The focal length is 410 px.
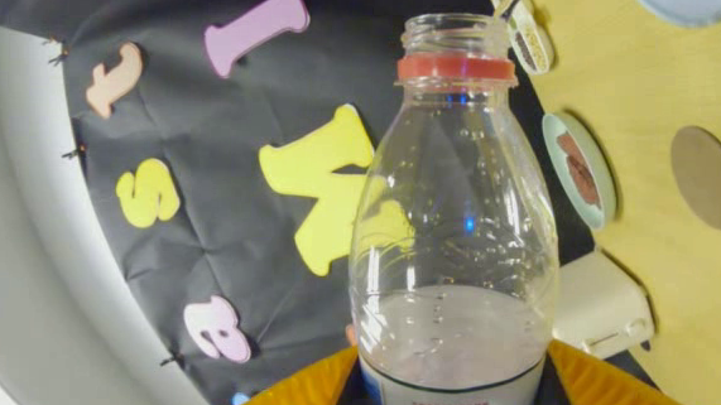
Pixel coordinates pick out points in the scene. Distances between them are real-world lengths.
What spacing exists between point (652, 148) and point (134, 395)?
8.000 feet

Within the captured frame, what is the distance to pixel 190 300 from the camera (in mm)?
1157

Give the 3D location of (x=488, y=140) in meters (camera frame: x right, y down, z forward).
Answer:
(0.030, -0.017, 0.096)

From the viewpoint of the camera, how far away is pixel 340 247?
955 mm

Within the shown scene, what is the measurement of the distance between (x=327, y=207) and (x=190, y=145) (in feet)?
1.390

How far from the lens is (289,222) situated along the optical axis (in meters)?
0.983

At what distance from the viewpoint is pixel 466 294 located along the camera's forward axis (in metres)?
0.096

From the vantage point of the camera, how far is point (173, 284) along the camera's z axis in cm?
116.0

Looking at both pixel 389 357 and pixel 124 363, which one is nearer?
pixel 389 357

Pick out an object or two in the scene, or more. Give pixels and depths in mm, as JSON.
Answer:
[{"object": "round brown coaster", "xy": [709, 176], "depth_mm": 255}]

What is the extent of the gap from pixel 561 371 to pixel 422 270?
0.060 metres

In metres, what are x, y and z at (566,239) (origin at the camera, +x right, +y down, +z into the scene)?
(0.423, 0.093, 0.783)

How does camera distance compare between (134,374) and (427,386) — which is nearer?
(427,386)

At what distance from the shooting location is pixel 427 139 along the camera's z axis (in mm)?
97

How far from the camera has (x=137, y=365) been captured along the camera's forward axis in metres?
1.640

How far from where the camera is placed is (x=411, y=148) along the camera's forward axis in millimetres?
99

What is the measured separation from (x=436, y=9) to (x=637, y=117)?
0.567 meters
